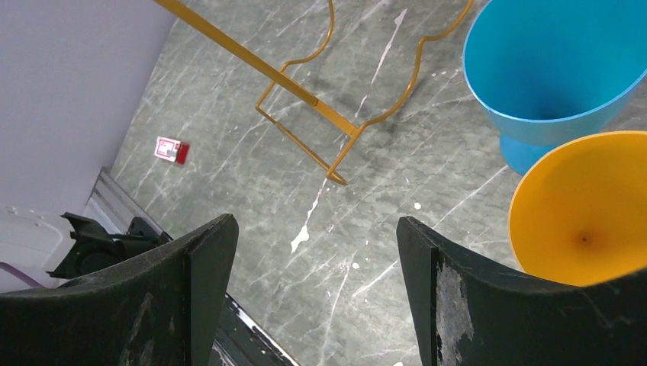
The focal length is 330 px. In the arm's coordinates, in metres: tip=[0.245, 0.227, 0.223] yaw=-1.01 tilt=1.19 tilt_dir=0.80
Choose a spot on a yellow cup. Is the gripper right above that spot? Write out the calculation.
Yellow cup: at (578, 206)
Spot straight below the gripper: (434, 247)
Offset right in the image ≈ 0.111 m
Offset up in the image ≈ 0.015 m
Image right, in the arm's axes = (cos(yaw), sin(yaw)) = (cos(-1.01), sin(-1.01)) = (0.532, -0.847)
Image up, in the arm's axes = (-sin(yaw), cos(yaw)) = (0.847, 0.532)
Move = offset right · image right + offset up · image up = 0.111 · (0.532, -0.847) + 0.015 · (0.847, 0.532) = (0.072, -0.086) m
New position = tip + move = (0.245, 0.227) + (0.072, -0.086) = (0.317, 0.141) m
Length of the move = √(0.072² + (-0.086)²) = 0.112 m
Lined up (within 0.02 m)? 0.112 ≥ 0.02, so no
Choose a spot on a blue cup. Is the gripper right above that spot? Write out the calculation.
Blue cup: at (555, 51)
Spot straight below the gripper: (434, 247)
Offset right in the image ≈ 0.113 m
Offset up in the image ≈ 0.114 m
Image right, in the arm's axes = (cos(yaw), sin(yaw)) = (cos(-1.01), sin(-1.01)) = (0.532, -0.847)
Image up, in the arm's axes = (-sin(yaw), cos(yaw)) = (0.847, 0.532)
Move = offset right · image right + offset up · image up = 0.113 · (0.532, -0.847) + 0.114 · (0.847, 0.532) = (0.157, -0.035) m
New position = tip + move = (0.245, 0.227) + (0.157, -0.035) = (0.402, 0.192) m
Length of the move = √(0.157² + (-0.035)²) = 0.161 m
Lined up (within 0.02 m)? 0.161 ≥ 0.02, so no
